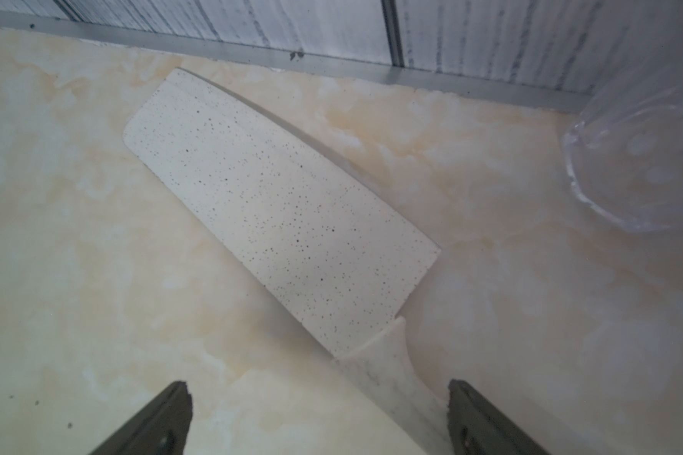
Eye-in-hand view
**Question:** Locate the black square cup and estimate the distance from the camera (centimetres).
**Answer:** I can't tell, because I don't see any black square cup.

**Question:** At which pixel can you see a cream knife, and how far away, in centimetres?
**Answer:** (276, 209), 14.0 cm

